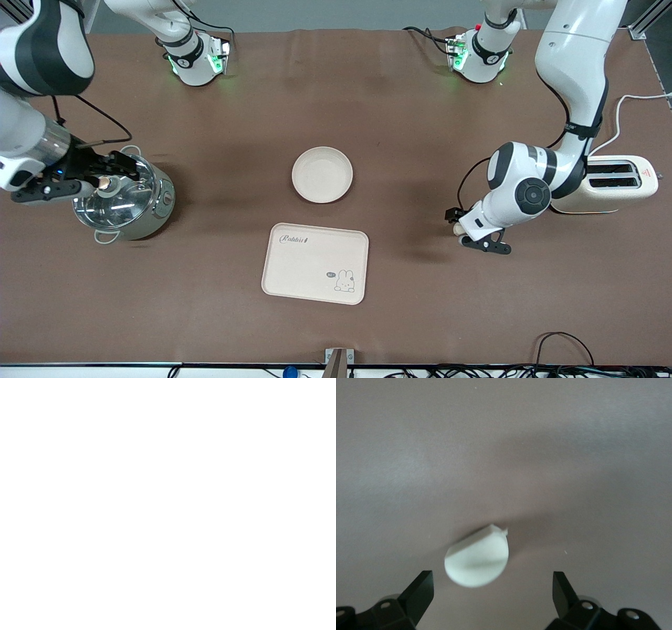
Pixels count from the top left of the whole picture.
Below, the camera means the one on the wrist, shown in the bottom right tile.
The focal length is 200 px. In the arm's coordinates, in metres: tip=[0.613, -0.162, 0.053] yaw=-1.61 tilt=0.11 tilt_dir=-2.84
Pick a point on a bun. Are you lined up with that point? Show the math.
Bun: at (477, 558)
Where the gripper would land: (494, 562)
Offset right in the picture: about -0.015 m
Offset up in the picture: about 0.005 m
Picture right, in the arm's axes = (cos(yaw), sin(yaw)) = (cos(-1.61), sin(-1.61)) = (-0.039, -0.999)
Picture up, in the arm's axes = (-sin(yaw), cos(yaw)) = (0.999, -0.039)
Move = offset right * picture right + offset up * picture up = -0.015 * (-0.039, -0.999) + 0.005 * (0.999, -0.039) = (0.006, 0.015) m
Target = tip + move = (0.613, -0.162) + (0.006, 0.015) = (0.619, -0.147) m
Distance to move = sqrt(0.006^2 + 0.015^2) = 0.016 m
Lined up (within 0.02 m)? 0.016 < 0.02, so yes
